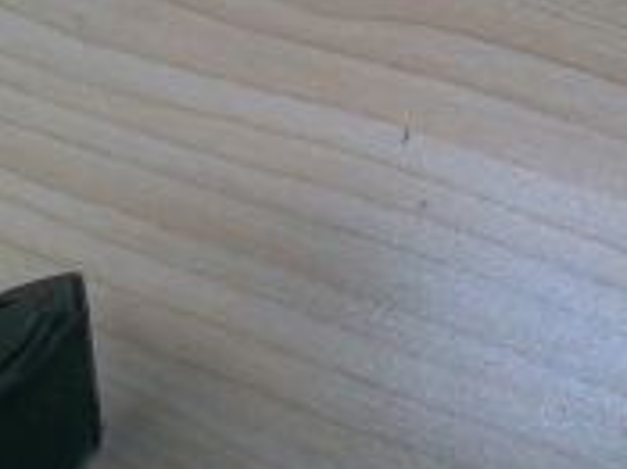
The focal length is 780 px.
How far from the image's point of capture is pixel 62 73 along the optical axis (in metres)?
0.136

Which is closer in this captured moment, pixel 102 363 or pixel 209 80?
pixel 102 363

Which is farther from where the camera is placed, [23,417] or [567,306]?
[567,306]

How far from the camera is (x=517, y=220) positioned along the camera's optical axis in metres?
0.118

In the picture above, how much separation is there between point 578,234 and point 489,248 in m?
0.014

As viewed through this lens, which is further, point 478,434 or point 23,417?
point 478,434

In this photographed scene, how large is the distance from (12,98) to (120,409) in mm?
59

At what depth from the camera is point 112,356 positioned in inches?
4.38

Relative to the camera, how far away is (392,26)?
0.454 feet

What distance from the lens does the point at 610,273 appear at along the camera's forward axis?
11.3 cm

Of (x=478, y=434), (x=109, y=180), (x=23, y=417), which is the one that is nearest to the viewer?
(x=23, y=417)

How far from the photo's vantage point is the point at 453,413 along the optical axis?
0.105 meters

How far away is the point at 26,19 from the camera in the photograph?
0.143m

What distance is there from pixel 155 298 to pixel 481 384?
0.159ft

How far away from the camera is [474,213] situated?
0.391 feet

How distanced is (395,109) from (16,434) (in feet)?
0.268

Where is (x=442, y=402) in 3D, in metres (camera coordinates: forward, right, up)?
(0.105, 0.018, -0.023)

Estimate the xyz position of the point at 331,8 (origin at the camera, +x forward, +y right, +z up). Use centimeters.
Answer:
(14.1, 0.3, 4.0)

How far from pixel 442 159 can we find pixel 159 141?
1.81 inches

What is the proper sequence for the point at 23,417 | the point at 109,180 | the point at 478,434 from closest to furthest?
the point at 23,417 < the point at 478,434 < the point at 109,180

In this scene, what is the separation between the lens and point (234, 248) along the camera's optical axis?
11.8cm

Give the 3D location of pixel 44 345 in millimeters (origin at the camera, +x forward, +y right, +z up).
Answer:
(75, -26, -11)

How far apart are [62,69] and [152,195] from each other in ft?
0.102
